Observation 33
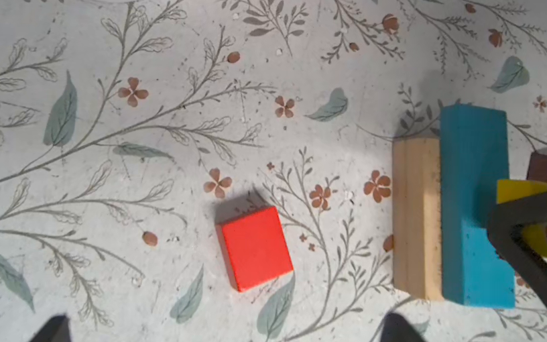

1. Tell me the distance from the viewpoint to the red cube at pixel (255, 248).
Maybe 0.230 m.
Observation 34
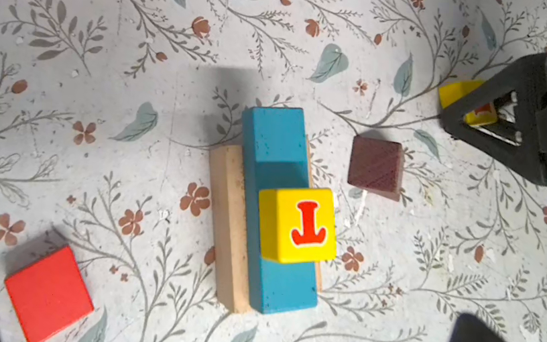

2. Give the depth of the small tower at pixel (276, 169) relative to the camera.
That's 0.226 m.
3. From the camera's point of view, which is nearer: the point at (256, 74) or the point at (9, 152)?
The point at (9, 152).
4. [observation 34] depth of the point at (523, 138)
Maybe 0.270 m.
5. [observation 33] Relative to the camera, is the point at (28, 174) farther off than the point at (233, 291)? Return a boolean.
false
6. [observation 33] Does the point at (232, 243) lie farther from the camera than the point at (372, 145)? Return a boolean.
false
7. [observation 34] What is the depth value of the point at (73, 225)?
Its depth is about 0.223 m.
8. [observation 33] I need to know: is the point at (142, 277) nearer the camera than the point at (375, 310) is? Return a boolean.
true
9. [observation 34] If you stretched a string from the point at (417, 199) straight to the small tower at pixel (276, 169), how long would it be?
I'd say 0.134 m.
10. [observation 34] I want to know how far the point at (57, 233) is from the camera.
0.220 m, roughly.
